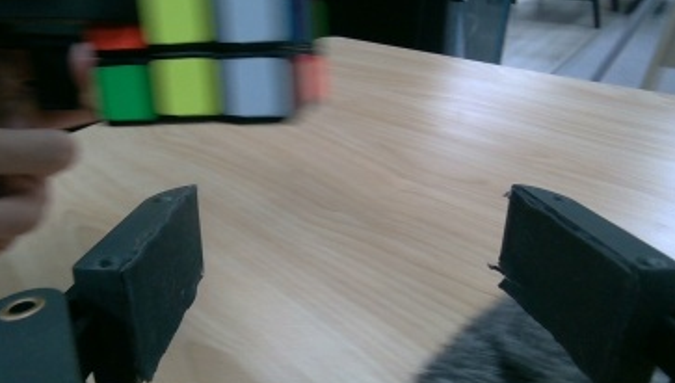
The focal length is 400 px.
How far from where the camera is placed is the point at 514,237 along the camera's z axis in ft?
0.315

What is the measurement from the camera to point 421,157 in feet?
1.127

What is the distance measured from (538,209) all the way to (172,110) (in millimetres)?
90

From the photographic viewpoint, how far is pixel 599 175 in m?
0.309

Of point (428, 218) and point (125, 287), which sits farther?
point (428, 218)

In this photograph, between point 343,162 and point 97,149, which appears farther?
point 97,149

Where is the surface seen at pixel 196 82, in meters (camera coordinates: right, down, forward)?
(-0.036, -0.027, 0.100)

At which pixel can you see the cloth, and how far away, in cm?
[493, 370], 16.6 cm

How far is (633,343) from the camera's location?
0.230 feet

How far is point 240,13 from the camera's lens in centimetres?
9.7

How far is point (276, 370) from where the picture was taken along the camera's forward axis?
0.636ft

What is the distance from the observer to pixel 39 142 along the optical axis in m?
0.155

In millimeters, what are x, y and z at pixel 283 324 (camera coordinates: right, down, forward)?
(-29, 71, 215)

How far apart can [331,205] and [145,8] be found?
212 millimetres

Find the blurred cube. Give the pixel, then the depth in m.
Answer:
[205,45], 0.099 m

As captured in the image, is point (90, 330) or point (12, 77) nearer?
point (90, 330)

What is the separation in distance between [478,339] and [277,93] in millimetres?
140

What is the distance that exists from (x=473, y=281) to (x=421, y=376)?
79 millimetres

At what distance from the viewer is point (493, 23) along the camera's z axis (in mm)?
1834
